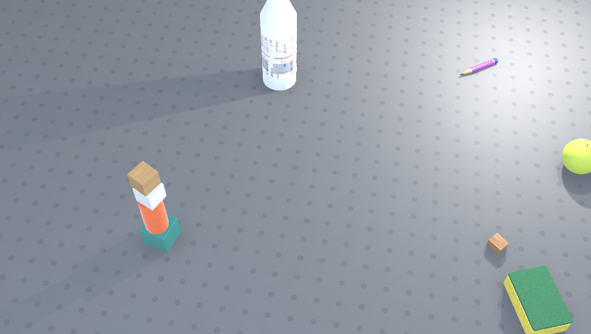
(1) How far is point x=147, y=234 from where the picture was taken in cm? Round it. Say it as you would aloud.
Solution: one hundred twenty-seven centimetres
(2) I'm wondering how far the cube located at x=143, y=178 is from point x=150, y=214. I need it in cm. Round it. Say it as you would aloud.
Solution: nine centimetres
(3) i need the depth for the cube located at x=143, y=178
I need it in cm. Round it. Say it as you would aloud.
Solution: one hundred fourteen centimetres
